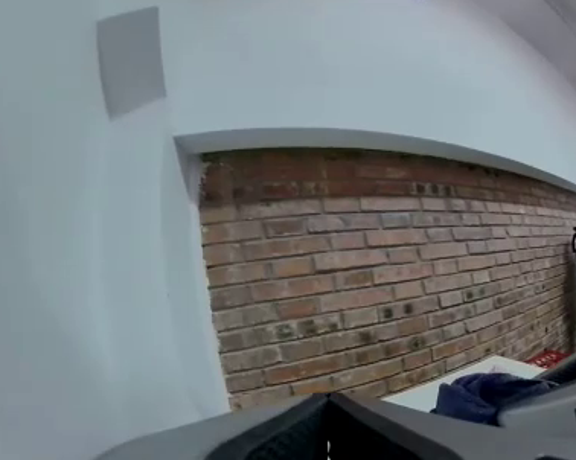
- Is the spot at (240, 92) located more distant from the camera compared to the spot at (137, 425)?
- yes
- Is the spot at (508, 367) further back in the scene than the blue cloth located at (488, 390)? It may not be in the frame, in which case answer "not visible".
- yes
- How far from the camera would you say the spot at (262, 150) is? No need to be exact. Tell me briefly.
- The depth of the spot at (262, 150) is 73 cm.
